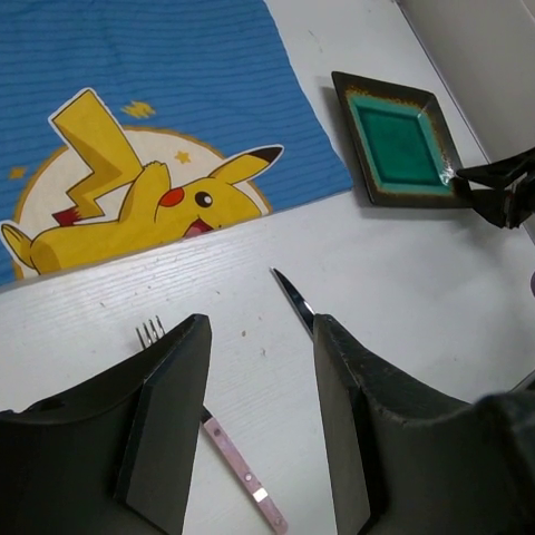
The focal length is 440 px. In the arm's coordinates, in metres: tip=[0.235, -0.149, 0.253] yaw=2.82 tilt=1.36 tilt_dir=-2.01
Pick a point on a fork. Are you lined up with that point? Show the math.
Fork: pixel (234, 456)
Spot straight below the gripper: (131, 411)
Gap right in the picture ≈ 0.088 m
Gap up in the picture ≈ -0.032 m
Picture right, in the arm's axes = (cos(yaw), sin(yaw)) = (cos(2.82), sin(2.82)) = (-0.949, 0.316)
Picture up, in the arm's axes = (-sin(yaw), cos(yaw)) = (-0.316, -0.949)
Move = gap right × picture right + gap up × picture up = 0.088 × (-0.949, 0.316) + (-0.032) × (-0.316, -0.949) = (-0.073, 0.058) m
Target = tip + move = (0.235, -0.149) + (-0.073, 0.058) = (0.162, -0.091) m
Distance to move = √((-0.073)² + 0.058²) = 0.093 m
Lined up (within 0.02 m)? 0.093 ≥ 0.02, so no
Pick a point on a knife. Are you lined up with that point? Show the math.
Knife: pixel (293, 300)
Spot straight below the gripper: (131, 411)
Gap right in the picture ≈ 0.149 m
Gap up in the picture ≈ 0.120 m
Picture right, in the arm's axes = (cos(yaw), sin(yaw)) = (cos(2.82), sin(2.82)) = (-0.949, 0.316)
Picture up, in the arm's axes = (-sin(yaw), cos(yaw)) = (-0.316, -0.949)
Move = gap right × picture right + gap up × picture up = 0.149 × (-0.949, 0.316) + 0.120 × (-0.316, -0.949) = (-0.179, -0.067) m
Target = tip + move = (0.235, -0.149) + (-0.179, -0.067) = (0.056, -0.216) m
Distance to move = √((-0.179)² + (-0.067)²) = 0.191 m
Lined up (within 0.02 m)? 0.191 ≥ 0.02, so no
